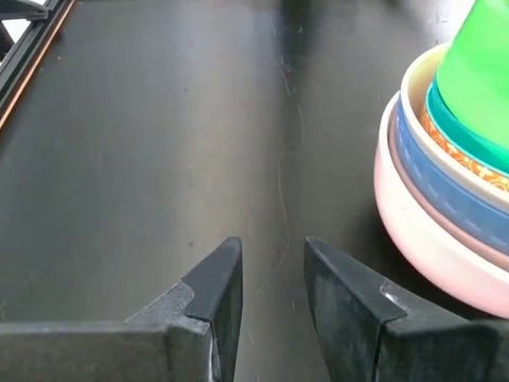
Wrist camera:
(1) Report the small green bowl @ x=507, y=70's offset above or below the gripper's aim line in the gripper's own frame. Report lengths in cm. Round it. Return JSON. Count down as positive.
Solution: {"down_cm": -6}
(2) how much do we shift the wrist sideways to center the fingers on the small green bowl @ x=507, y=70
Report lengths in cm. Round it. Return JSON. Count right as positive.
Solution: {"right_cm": 11}
